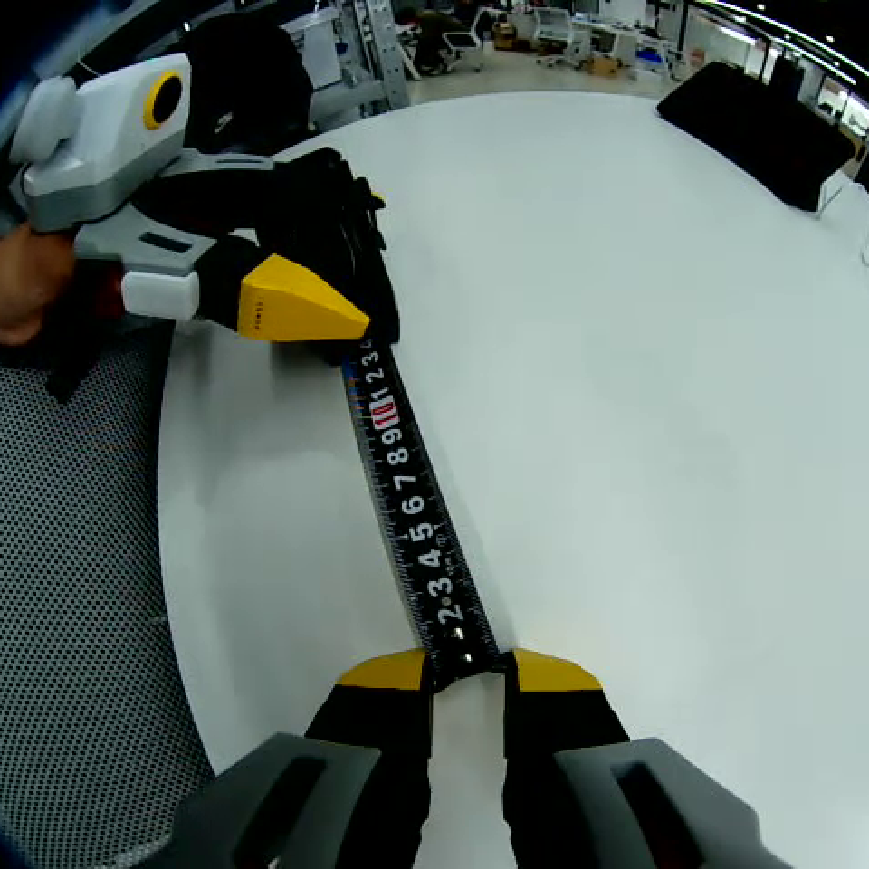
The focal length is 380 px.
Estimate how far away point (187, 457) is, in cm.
16.2
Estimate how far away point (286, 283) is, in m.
0.119
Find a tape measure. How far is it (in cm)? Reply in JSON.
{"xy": [431, 569], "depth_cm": 11.4}
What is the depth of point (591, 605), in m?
0.128
